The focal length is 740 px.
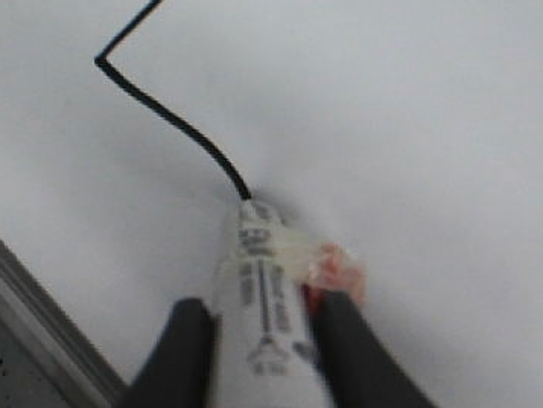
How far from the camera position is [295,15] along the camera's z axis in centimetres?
18.2

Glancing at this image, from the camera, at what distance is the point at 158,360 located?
0.311 ft

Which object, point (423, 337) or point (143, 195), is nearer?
point (423, 337)

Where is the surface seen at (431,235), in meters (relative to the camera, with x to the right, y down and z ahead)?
(0.039, 0.007, 0.182)

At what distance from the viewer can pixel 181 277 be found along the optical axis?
0.704 ft

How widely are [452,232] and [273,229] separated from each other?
0.06 metres

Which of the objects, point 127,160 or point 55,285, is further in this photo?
point 55,285

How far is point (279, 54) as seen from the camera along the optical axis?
0.610 feet

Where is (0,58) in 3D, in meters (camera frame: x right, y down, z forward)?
(-0.082, -0.044, 0.223)

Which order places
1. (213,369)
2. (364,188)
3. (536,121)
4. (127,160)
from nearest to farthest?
(213,369) < (536,121) < (364,188) < (127,160)

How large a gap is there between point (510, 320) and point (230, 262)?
86mm

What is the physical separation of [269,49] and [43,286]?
0.11 metres

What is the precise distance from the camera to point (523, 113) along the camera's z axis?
166 millimetres

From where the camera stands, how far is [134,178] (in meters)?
0.21

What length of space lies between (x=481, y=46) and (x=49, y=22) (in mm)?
122

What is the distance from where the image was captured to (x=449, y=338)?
186 millimetres

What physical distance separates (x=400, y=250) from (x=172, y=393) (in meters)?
0.11

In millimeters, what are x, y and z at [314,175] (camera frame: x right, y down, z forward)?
(11, -7, 190)

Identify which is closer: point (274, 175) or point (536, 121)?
point (536, 121)

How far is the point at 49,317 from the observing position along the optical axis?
23.5 centimetres

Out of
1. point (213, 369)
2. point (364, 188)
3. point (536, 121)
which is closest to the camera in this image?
point (213, 369)

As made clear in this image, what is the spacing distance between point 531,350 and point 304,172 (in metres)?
0.07

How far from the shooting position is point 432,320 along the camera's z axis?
0.614 ft
